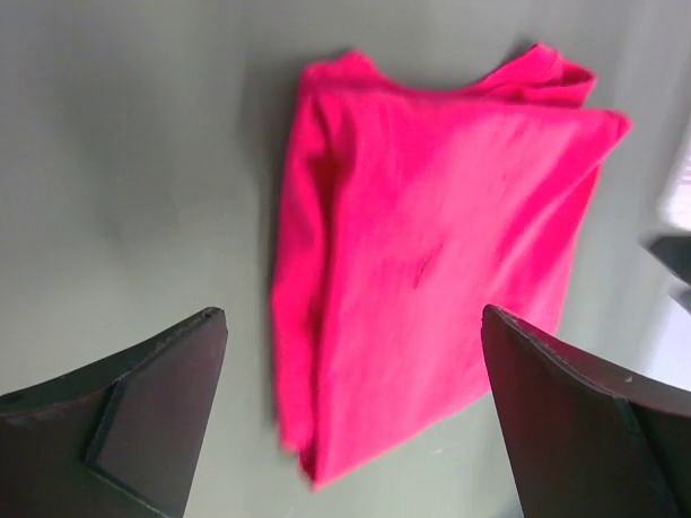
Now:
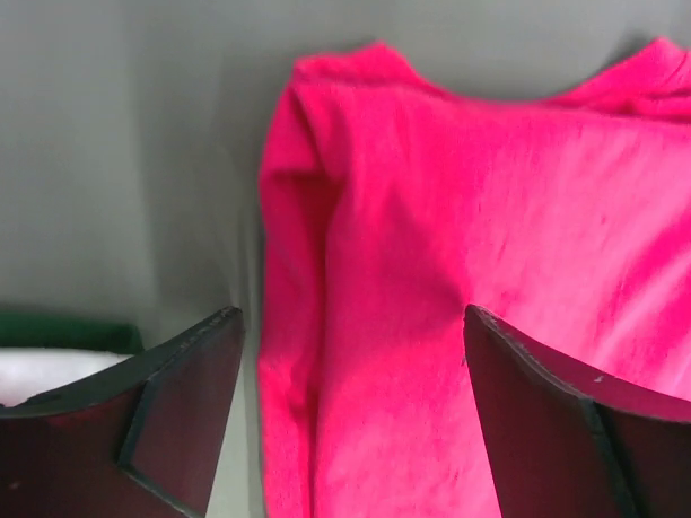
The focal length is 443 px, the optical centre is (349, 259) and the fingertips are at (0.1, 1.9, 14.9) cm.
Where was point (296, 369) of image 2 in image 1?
[303, 293]
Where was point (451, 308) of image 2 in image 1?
[407, 245]
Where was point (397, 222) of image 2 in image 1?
[379, 188]
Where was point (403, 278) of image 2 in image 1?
[379, 225]
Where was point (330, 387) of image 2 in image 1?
[330, 310]
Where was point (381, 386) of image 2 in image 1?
[361, 303]
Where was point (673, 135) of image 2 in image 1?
[548, 117]
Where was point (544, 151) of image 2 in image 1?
[469, 132]
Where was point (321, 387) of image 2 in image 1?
[324, 311]
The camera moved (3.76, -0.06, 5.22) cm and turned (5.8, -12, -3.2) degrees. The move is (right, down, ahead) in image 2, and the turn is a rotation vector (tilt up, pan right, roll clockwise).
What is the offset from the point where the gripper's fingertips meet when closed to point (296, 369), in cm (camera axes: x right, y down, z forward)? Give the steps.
Match in image 1: (303, 293)
Lens distortion: small
With the camera's turn undone = (303, 293) rotated by (-5.8, 12, 3.2) degrees = (393, 339)
Parallax in x = 393 - 296 = 97 px
Pixels from centre = 393 - 349 = 44 px
Depth = (focal length * move right - pixels from centre * move ahead) / parallax = (443 * 3.76 - 44 * 5.22) / 97 = (1665.68 - 229.68) / 97 = 1436 / 97 = 14.8 cm
Right of the camera = (x - centre x) * depth / focal length = (296 - 349) * 14.8 / 443 = -1.8 cm
Down from the camera = (y - centre y) * depth / focal length = (369 - 259) * 14.8 / 443 = 3.7 cm
From the fingertips = (right, down, depth) - fingertips = (-1.8, 3.7, 14.8) - (0.1, 1.9, 14.9) = (-1.9, 1.8, -0.1) cm
Between the fingers? maybe
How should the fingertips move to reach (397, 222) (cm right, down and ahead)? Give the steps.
Match in image 1: (379, 188)
Lens distortion: small
With the camera's turn undone = (379, 188) rotated by (-5.8, 12, 3.2) degrees = (477, 236)
Parallax in x = 477 - 397 = 80 px
Pixels from centre = 477 - 349 = 128 px
Depth = (focal length * move right - pixels from centre * move ahead) / parallax = (443 * 3.76 - 128 * 5.22) / 80 = (1665.68 - 668.16) / 80 = 997.52 / 80 = 12.5 cm
Right of the camera = (x - centre x) * depth / focal length = (397 - 349) * 12.5 / 443 = 1.4 cm
Down from the camera = (y - centre y) * depth / focal length = (222 - 259) * 12.5 / 443 = -1.0 cm
From the fingertips = (right, down, depth) - fingertips = (1.4, -1.0, 12.5) - (0.1, 1.9, 14.9) = (1.3, -2.9, -2.4) cm
Between the fingers? no
